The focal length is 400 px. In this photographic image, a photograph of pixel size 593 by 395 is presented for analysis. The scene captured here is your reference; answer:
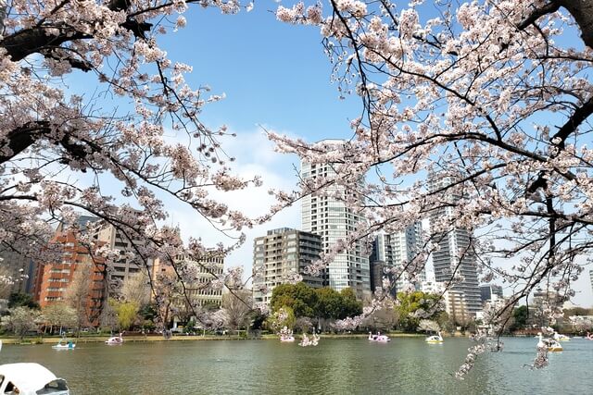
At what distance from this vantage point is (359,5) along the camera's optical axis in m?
2.50

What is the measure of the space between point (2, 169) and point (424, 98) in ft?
16.7

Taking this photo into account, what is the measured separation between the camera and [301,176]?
5547 mm

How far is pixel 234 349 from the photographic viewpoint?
101 ft

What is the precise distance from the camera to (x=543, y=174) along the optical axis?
4230 mm

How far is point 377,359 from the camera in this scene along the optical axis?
77.3 feet

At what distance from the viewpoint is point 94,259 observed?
4773 millimetres

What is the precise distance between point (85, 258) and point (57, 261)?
141ft

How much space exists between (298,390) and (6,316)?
1495 inches

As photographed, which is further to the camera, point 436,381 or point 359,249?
point 436,381

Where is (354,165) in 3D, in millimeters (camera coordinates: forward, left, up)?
(4621, -667, 374)

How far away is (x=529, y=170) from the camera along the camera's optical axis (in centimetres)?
371

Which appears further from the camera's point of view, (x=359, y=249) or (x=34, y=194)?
(x=359, y=249)

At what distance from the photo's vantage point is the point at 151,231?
4047 millimetres

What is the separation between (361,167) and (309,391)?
11161 mm

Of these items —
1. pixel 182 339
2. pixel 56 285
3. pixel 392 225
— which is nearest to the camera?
pixel 392 225

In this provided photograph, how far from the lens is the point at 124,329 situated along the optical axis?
139 ft

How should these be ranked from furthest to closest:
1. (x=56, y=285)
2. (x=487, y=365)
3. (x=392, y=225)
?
(x=56, y=285) → (x=487, y=365) → (x=392, y=225)

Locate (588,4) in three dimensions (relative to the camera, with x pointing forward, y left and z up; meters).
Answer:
(2.49, -1.81, 1.20)

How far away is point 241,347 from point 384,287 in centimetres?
2984

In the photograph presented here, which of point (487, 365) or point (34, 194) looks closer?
point (34, 194)

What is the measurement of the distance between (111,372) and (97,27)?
17.1 m

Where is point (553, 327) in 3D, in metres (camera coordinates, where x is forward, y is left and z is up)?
(5.16, -3.31, -1.67)
